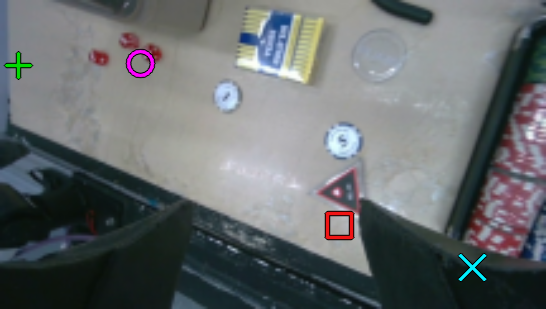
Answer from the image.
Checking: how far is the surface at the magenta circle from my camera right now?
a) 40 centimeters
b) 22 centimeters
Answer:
a
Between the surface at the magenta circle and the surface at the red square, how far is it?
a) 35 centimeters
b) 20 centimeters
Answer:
a
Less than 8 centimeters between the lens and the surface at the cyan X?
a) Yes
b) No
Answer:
a
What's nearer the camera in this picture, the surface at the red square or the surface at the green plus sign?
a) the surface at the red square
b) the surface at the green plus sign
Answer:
a
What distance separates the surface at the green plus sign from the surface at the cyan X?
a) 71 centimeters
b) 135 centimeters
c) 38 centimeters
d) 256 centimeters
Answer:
a
